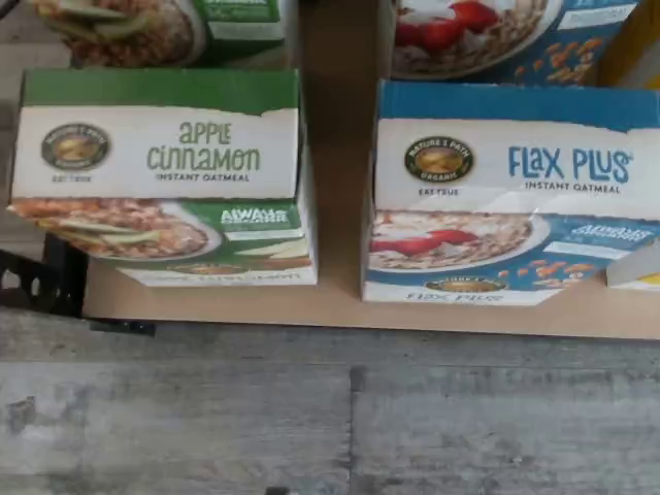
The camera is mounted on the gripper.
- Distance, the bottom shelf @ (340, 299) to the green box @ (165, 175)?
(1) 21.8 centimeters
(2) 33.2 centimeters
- 1
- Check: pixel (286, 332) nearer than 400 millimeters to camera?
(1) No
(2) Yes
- 1
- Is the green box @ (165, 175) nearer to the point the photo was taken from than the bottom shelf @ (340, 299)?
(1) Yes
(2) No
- 1
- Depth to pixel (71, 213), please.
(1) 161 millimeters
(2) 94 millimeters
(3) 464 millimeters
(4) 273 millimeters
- 4
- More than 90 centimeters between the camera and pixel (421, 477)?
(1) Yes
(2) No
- 2
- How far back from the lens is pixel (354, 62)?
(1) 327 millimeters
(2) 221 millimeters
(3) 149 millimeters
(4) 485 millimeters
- 4
